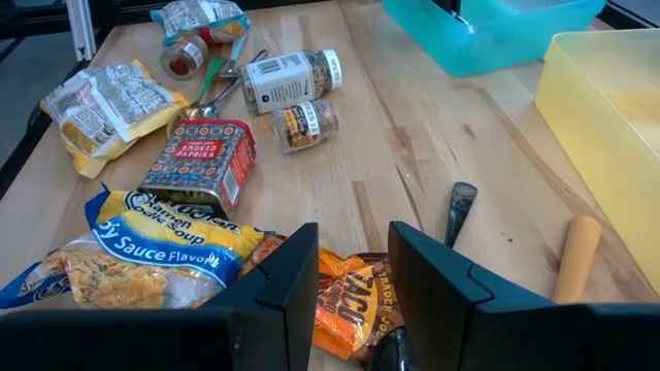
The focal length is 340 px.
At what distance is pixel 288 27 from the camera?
0.510 meters

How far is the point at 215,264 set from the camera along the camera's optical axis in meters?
0.210

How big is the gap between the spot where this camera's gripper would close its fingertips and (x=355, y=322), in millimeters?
117

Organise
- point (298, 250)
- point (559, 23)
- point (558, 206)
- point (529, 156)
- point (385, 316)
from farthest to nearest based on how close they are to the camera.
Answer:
point (559, 23) → point (529, 156) → point (558, 206) → point (385, 316) → point (298, 250)

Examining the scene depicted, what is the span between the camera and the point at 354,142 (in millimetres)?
331

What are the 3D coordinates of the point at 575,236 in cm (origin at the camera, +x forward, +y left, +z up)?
(24.0, -17.9, -3.8)

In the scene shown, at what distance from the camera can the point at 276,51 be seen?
461mm

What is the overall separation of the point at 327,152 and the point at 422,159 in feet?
0.293

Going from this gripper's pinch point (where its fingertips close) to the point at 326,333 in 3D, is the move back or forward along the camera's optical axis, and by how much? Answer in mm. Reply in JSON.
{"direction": "forward", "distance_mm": 88}

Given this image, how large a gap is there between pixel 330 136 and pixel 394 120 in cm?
7.4

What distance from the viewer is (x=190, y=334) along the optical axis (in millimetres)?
35

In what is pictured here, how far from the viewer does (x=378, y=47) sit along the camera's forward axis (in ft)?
1.485

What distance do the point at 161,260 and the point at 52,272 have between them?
0.055 metres

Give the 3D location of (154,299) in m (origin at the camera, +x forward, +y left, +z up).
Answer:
(0.186, 0.097, -0.065)

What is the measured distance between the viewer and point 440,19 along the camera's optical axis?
38.5cm

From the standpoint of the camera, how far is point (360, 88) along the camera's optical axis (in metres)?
0.392

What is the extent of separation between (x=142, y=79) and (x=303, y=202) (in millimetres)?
237

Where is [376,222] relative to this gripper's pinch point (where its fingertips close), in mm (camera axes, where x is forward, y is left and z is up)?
(159, -28, -12)

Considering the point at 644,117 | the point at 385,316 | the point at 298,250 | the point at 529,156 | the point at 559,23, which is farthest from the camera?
the point at 559,23

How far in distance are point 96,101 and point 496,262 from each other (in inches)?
15.12

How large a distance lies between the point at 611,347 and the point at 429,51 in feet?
1.476

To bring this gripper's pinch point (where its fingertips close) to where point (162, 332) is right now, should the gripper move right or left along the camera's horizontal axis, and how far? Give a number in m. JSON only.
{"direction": "left", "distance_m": 0.028}

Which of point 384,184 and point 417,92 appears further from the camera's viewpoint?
point 417,92

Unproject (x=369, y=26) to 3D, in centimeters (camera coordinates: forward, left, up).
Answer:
(49.7, -6.2, 23.5)

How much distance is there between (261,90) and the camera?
0.344m

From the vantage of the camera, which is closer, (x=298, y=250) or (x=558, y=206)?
(x=298, y=250)
